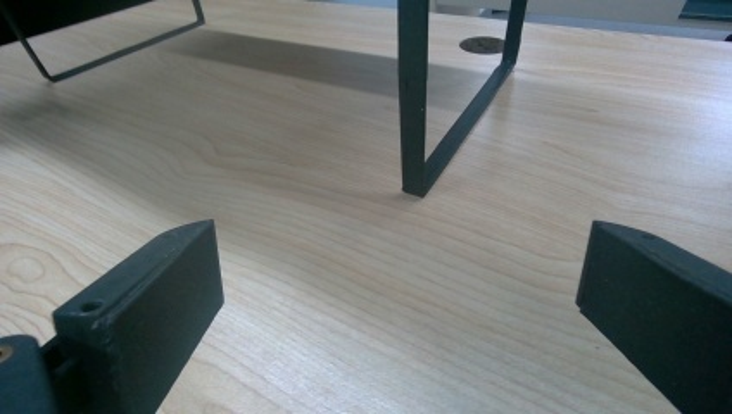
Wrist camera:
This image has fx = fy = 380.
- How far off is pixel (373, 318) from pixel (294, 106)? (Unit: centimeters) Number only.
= 20.8
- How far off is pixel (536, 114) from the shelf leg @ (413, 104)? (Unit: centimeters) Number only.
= 13.3
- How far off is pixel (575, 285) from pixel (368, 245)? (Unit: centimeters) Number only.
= 9.6
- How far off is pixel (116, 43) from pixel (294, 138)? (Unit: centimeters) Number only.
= 34.7
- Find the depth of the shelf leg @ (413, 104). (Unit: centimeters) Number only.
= 19.4
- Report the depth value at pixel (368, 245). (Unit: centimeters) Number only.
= 18.9
